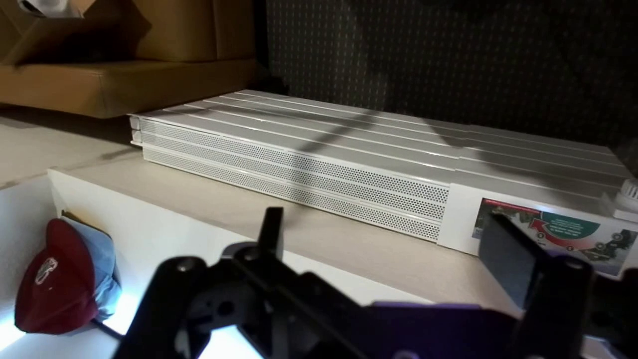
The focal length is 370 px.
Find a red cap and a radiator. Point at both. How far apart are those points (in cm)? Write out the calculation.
Red cap: at (58, 279), depth ≈ 73.2 cm
Radiator: at (319, 134), depth ≈ 80.3 cm
Offset across the image ≈ 60.2 cm
Depth offset = 80.3 - 73.2 = 7.1 cm
Total distance = √(offset across the image² + depth offset²) = √(60.2² + 7.1²) = 60.6 cm
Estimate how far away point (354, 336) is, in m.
0.07
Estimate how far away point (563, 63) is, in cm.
99.1
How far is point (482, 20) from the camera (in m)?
1.04
